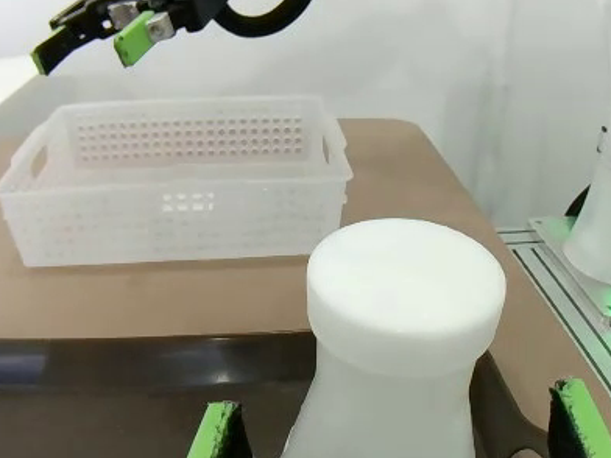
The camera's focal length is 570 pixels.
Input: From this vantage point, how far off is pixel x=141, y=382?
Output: 32.6 centimeters.
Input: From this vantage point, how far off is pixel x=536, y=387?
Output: 33.3 centimeters.
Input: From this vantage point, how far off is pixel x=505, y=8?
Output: 121.2 centimeters.
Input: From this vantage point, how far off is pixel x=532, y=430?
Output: 26.6 centimeters.
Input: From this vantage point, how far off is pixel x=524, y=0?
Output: 120.0 centimeters.
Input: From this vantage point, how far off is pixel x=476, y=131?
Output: 136.9 centimeters.
